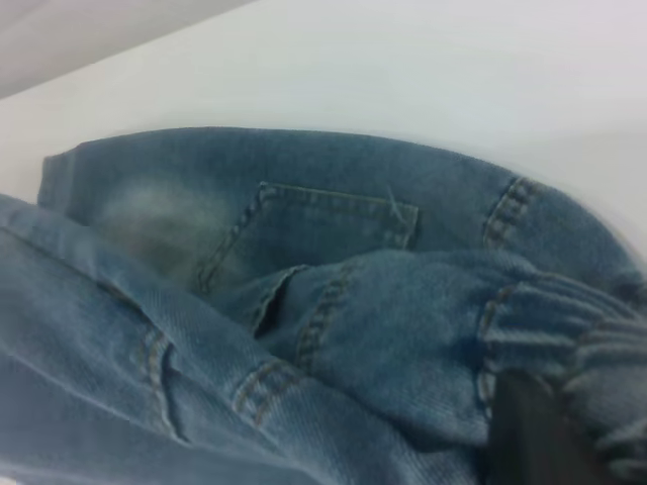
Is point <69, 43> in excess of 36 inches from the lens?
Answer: No.
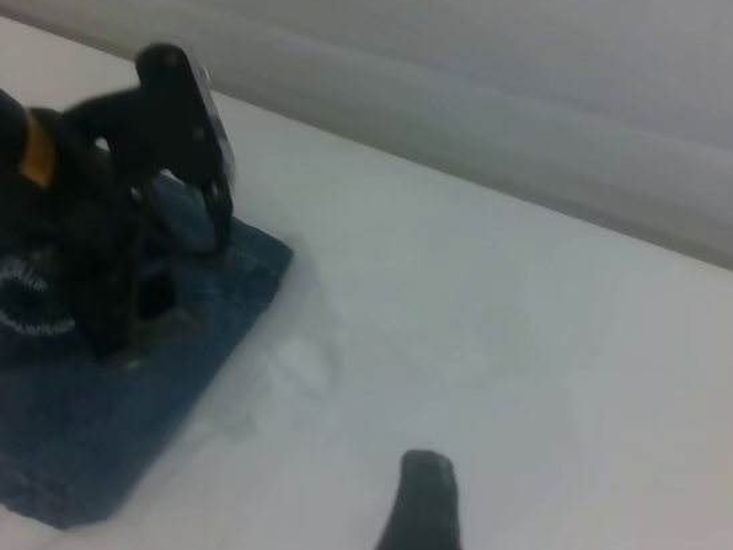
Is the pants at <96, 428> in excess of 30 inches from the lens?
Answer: No.
